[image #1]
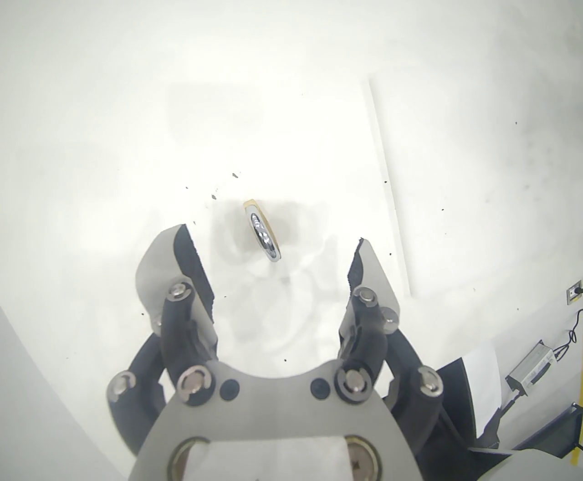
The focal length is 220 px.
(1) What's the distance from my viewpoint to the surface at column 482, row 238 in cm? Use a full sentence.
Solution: The surface at column 482, row 238 sits 19.7 cm from the camera.
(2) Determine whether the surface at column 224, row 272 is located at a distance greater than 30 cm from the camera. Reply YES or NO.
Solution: NO
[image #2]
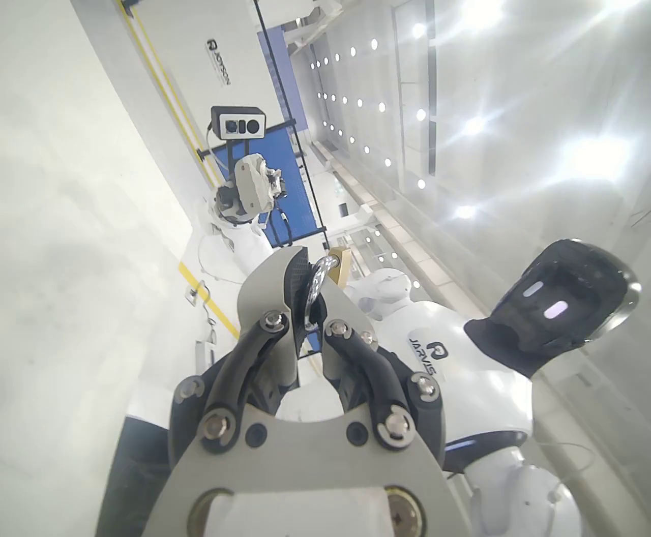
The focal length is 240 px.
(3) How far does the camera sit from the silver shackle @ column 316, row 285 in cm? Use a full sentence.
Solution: Judging by eye, the silver shackle @ column 316, row 285 is 11.4 cm from the camera.
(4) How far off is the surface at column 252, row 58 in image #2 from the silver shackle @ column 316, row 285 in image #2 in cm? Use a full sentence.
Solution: Going straight from the silver shackle @ column 316, row 285 in image #2 to the surface at column 252, row 58 in image #2 covers 297.7 cm.
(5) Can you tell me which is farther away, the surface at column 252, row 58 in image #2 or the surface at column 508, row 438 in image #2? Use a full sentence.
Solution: Comparing the surface at column 508, row 438 in image #2 and the surface at column 252, row 58 in image #2, the more distant object is the surface at column 252, row 58 in image #2.
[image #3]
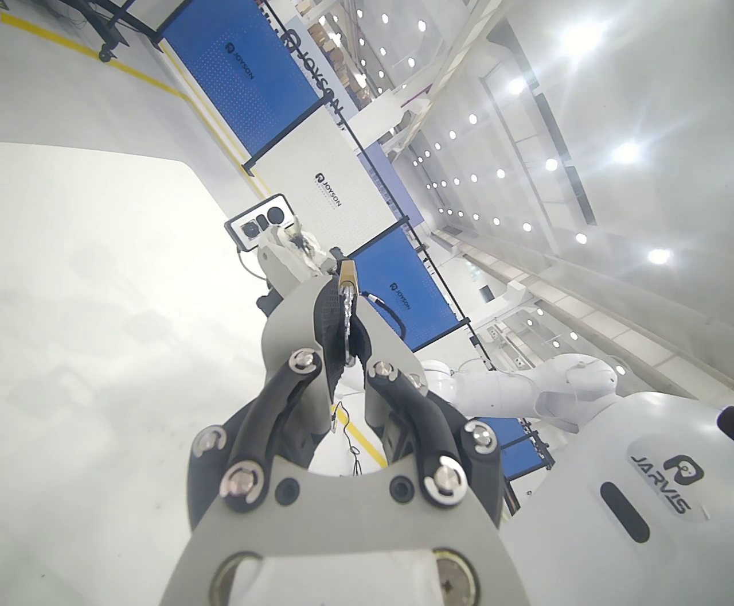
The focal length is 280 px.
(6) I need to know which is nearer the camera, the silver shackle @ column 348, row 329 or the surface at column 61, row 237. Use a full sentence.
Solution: Looking at the silver shackle @ column 348, row 329 and the surface at column 61, row 237, what sits nearer the lens is the silver shackle @ column 348, row 329.
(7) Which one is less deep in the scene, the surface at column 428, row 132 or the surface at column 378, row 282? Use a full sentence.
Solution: Of the two, the surface at column 428, row 132 and the surface at column 378, row 282, the one nearest the camera is the surface at column 378, row 282.
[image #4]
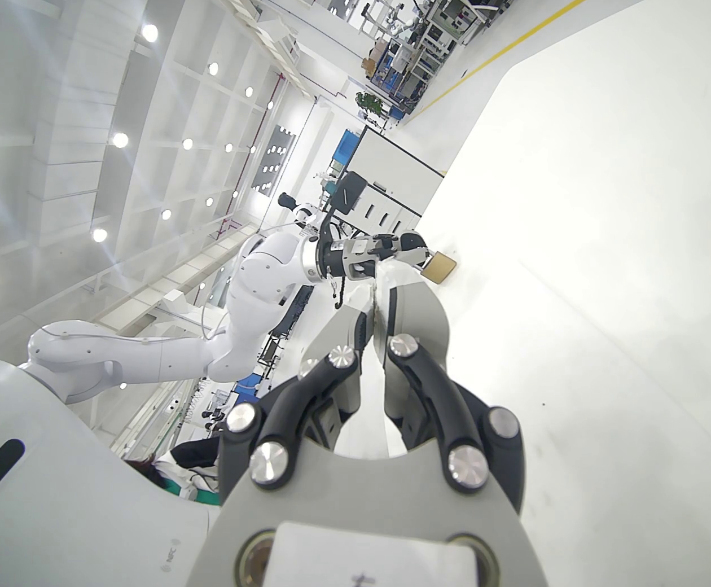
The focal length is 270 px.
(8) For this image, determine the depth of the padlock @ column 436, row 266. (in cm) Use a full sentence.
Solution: From the lens, the padlock @ column 436, row 266 is about 38.4 cm away.
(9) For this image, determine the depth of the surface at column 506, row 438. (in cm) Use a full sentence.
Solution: The surface at column 506, row 438 has a depth from the camera of 6.6 cm.
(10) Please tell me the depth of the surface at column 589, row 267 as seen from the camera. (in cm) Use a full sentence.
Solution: From where the picture was taken, the surface at column 589, row 267 is about 20.0 cm away.
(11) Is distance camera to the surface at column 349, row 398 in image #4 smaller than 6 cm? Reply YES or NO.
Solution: NO
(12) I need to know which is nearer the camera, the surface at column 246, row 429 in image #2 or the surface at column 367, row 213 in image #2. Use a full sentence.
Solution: Of the surface at column 246, row 429 in image #2 and the surface at column 367, row 213 in image #2, nearest the camera position is the surface at column 246, row 429 in image #2.
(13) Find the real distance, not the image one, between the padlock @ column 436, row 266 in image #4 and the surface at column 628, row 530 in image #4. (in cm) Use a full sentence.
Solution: The estimated distance from the surface at column 628, row 530 in image #4 to the padlock @ column 436, row 266 in image #4 is 30.9 cm.
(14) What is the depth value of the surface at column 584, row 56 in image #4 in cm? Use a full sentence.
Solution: The surface at column 584, row 56 in image #4 sits 29.2 cm from the camera.
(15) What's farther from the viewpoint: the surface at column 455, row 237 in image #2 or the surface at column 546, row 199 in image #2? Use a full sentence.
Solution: Of the surface at column 455, row 237 in image #2 and the surface at column 546, row 199 in image #2, the camera is farther from the surface at column 455, row 237 in image #2.
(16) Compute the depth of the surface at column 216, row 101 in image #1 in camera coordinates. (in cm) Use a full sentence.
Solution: The photo places the surface at column 216, row 101 in image #1 at a depth of 16.3 cm.
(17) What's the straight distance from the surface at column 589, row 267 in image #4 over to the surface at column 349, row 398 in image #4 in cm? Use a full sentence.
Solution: The distance from the surface at column 589, row 267 in image #4 to the surface at column 349, row 398 in image #4 is 22.1 cm.
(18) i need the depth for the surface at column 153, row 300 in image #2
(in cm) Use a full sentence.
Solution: The depth of the surface at column 153, row 300 in image #2 is 47.0 cm.
